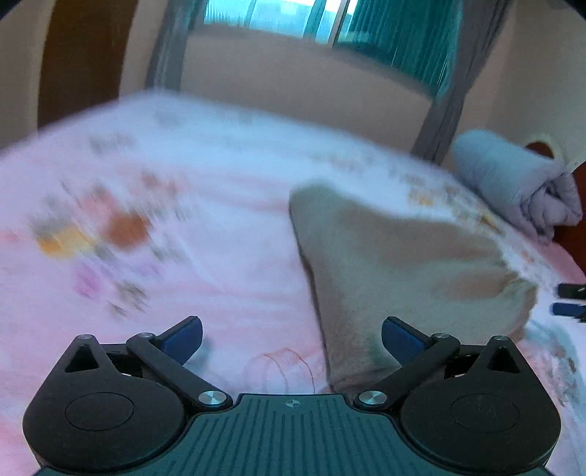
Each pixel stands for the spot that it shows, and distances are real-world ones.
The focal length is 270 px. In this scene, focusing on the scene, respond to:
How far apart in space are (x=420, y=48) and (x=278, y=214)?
1.798m

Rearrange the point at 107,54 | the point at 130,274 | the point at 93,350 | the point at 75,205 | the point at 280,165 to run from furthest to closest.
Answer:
the point at 107,54 > the point at 280,165 > the point at 75,205 > the point at 130,274 > the point at 93,350

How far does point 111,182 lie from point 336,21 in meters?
1.611

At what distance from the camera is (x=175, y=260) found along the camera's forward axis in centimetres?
25.4

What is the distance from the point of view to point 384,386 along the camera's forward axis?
0.068 meters

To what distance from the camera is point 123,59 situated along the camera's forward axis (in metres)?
1.081

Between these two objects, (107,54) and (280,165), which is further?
(107,54)

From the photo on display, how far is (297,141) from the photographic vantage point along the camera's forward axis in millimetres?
792

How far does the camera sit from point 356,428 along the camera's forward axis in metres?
0.051

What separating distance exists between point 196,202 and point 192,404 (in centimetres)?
32.5

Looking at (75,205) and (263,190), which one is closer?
(75,205)

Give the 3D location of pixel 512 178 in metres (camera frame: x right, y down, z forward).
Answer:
(0.807, -0.277, 0.723)

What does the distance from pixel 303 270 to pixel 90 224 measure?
254 mm

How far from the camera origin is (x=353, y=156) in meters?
0.832

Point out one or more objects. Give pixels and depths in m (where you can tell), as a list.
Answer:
- window (293, 18)
- pink floral bed sheet (182, 227): 0.299 m
- rolled grey blanket (513, 182): 0.716 m

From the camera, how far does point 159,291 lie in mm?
215

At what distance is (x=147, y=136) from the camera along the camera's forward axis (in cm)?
52.6

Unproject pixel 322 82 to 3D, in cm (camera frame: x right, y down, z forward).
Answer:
(17.7, -96.9, 131.9)
